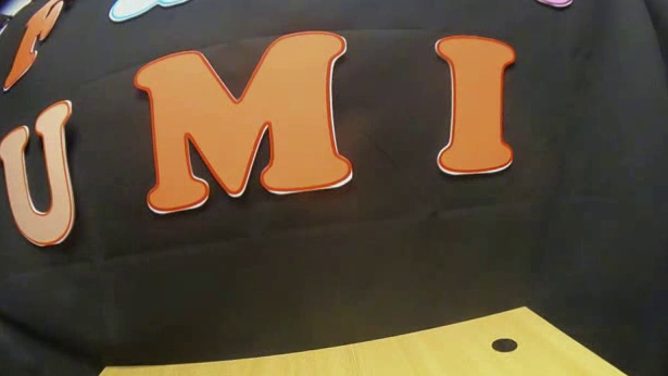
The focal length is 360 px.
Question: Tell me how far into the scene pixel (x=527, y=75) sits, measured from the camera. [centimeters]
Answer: 58.9

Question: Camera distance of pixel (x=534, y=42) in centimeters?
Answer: 57.8

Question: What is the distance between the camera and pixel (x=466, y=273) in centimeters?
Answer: 65.6

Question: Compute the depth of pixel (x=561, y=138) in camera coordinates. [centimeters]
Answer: 62.0

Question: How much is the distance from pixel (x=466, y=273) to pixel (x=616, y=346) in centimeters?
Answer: 54.6

